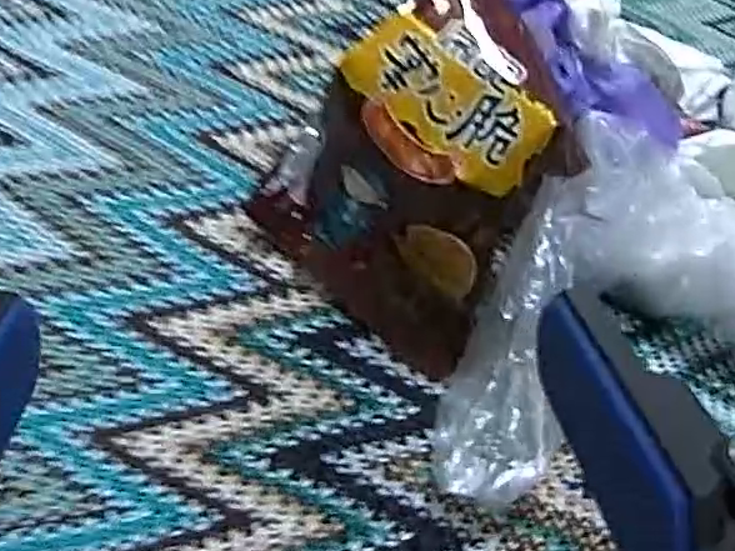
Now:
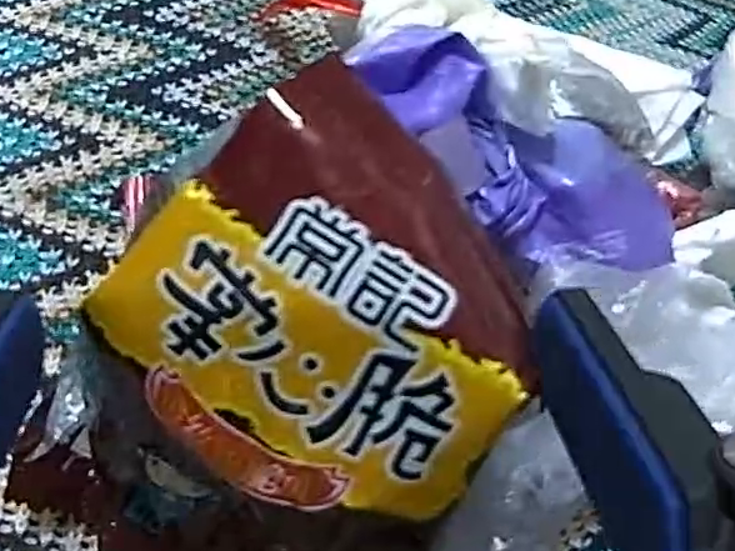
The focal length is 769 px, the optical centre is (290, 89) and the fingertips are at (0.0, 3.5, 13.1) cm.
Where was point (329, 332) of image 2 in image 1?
[463, 81]
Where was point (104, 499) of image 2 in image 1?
[302, 226]
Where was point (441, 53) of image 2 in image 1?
out of view
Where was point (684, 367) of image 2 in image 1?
[669, 210]
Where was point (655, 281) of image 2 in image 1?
[659, 148]
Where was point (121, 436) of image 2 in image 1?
[332, 161]
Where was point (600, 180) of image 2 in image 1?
[632, 88]
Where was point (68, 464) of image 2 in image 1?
[284, 205]
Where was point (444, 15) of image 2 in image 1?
out of view
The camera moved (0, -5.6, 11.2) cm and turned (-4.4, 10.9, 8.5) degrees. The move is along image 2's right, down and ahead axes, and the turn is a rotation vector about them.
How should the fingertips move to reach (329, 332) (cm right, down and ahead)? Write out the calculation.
Same point in image 1: (463, 81)
Lens distortion: small
Without the rotation = (463, 81) rotated by (4.4, -10.9, -8.5) degrees = (307, 8)
Shift in y = 8 - 332 = -324 px
Pixels from centre = 8 - 89 = -81 px
Depth = (focal length × move down - pixels from centre × move ahead) / shift = (769 × (-5.6) - (-81) × 11.2) / (-324) = (-4306.4 - (-907.2)) / (-324) = -3399.2 / (-324) = 10.5 cm
Right of the camera = (x - centre x) × depth / focal length = (329 - 290) × 10.5 / 769 = 0.5 cm
Down from the camera = (y - centre y) × depth / focal length = (332 - 89) × 10.5 / 769 = 3.3 cm
From the fingertips = (right, down, depth) - fingertips = (0.5, 3.3, 10.5) - (0.0, 3.5, 13.1) = (0.5, -0.2, -2.6) cm
If I closed now, would that point be between the fingertips? yes
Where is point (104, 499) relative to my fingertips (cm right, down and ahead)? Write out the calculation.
Same point in image 1: (302, 226)
Lens distortion: too large to triangulate
Estimated depth ≈ 13.8 cm
Right of the camera ≈ -3.8 cm
Down from the camera ≈ 8.4 cm
From the fingertips = (right, down, depth) - fingertips = (-3.8, 8.4, 13.8) - (0.0, 3.5, 13.1) = (-3.8, 4.9, 0.7) cm
If I closed now, would that point be between the fingertips? no
